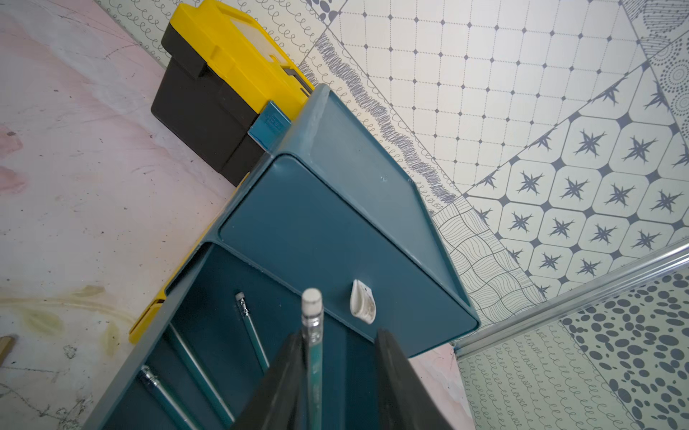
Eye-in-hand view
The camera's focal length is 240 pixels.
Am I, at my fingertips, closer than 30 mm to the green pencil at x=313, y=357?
yes
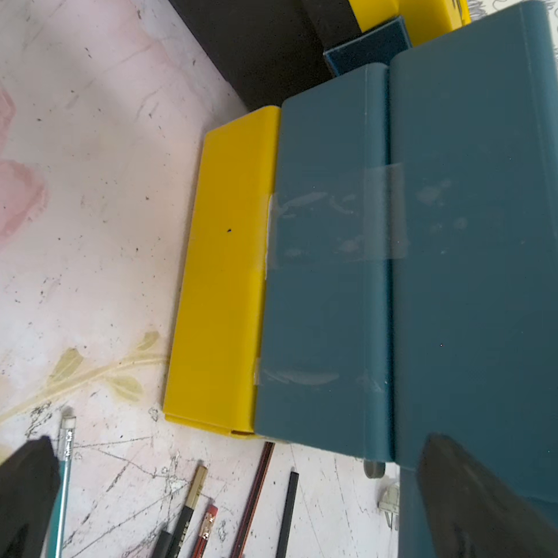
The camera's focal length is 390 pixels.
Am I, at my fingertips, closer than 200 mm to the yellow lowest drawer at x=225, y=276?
yes
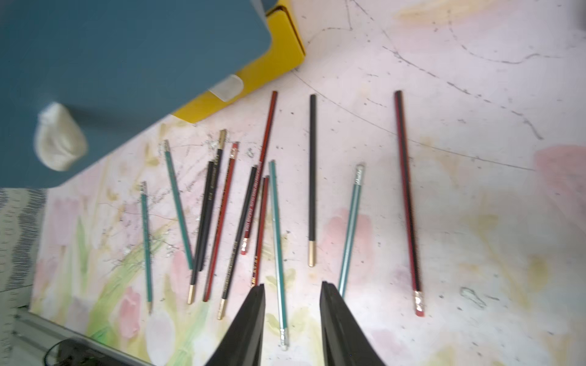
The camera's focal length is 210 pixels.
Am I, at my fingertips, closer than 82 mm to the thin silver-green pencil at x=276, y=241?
no
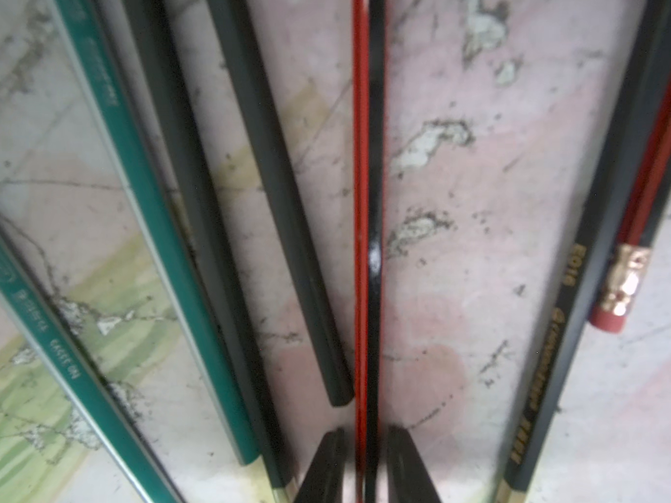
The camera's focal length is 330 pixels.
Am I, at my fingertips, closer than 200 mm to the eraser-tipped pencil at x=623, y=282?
yes
